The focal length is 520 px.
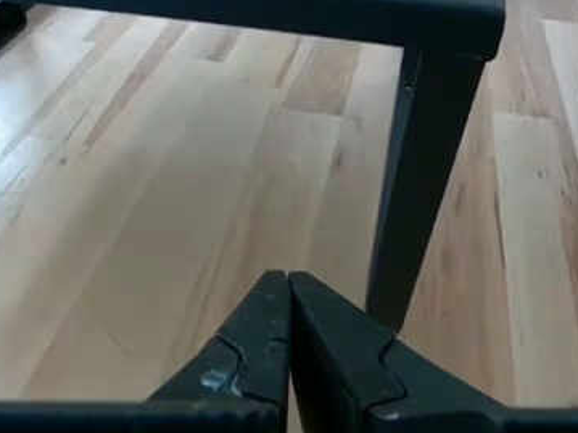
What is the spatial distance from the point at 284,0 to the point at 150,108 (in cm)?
21.9

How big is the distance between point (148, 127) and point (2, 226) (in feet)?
0.343

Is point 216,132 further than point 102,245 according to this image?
Yes

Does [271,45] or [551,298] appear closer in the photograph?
[551,298]

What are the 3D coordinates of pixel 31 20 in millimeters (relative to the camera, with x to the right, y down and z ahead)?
(-209, -160, 404)

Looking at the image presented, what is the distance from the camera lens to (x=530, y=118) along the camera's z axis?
1.085ft

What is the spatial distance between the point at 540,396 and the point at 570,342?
3.2 cm

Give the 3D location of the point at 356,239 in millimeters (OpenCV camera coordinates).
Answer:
(33, 11, 263)

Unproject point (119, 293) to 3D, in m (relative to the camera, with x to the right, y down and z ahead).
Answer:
(-0.075, 0.034, 0.225)

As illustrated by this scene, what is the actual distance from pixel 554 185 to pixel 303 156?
13.4 centimetres

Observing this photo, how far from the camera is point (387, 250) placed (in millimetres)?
174

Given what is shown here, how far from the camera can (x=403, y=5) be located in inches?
4.77

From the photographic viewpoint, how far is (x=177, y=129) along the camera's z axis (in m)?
0.313

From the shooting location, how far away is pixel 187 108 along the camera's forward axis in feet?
1.076

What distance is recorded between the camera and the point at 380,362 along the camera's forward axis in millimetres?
68

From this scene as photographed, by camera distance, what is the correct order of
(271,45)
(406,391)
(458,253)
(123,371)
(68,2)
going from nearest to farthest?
(406,391) < (68,2) < (123,371) < (458,253) < (271,45)

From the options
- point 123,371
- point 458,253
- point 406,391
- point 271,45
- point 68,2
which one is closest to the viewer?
point 406,391

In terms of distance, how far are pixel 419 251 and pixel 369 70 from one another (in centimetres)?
23.0

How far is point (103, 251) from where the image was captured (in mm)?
242

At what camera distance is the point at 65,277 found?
22.9cm

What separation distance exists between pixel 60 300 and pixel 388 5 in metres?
0.179

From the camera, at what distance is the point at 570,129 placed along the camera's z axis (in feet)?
1.063

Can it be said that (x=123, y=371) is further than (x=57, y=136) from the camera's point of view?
No
